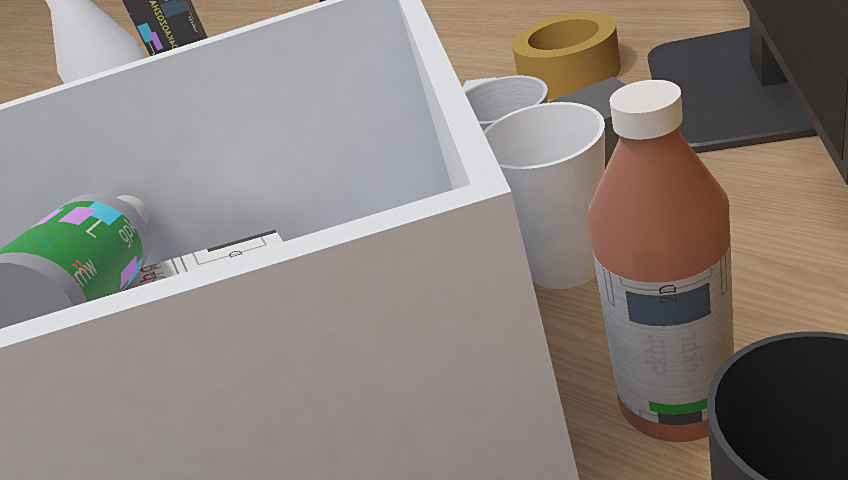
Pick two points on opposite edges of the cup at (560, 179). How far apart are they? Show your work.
True size ~ 13.2 cm
Opposite edges: (536, 105), (593, 277)
Apparent size = sqrt((593 - 536)**2 + (277 - 105)**2) = 181 px
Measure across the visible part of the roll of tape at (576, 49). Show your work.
True size ~ 10.7 cm
Opposite edges: (517, 71), (616, 35)
Apparent size = sqrt((616 - 517)**2 + (71 - 35)**2) = 105 px
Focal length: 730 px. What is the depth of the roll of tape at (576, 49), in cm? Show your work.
Distance = focal length * true size / apparent size = 730 * 10.7 / 105 = 74.4 cm
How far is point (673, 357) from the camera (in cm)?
36.9
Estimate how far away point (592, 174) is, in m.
0.478
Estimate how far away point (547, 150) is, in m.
0.542
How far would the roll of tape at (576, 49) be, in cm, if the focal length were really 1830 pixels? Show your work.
Distance = focal length * true size / apparent size = 1830 * 10.7 / 105 = 186.5 cm
